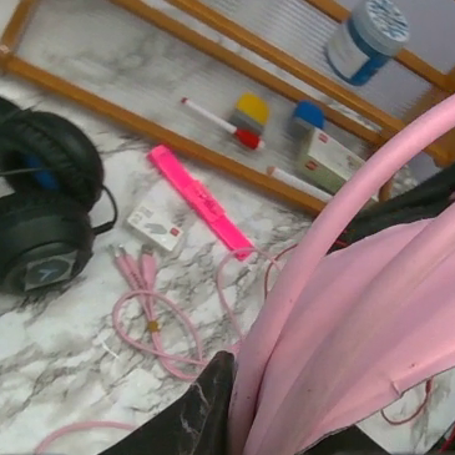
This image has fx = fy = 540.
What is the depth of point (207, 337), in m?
0.571
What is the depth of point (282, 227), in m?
0.679
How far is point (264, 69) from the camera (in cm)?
72.5
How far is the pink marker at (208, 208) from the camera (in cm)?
60.5
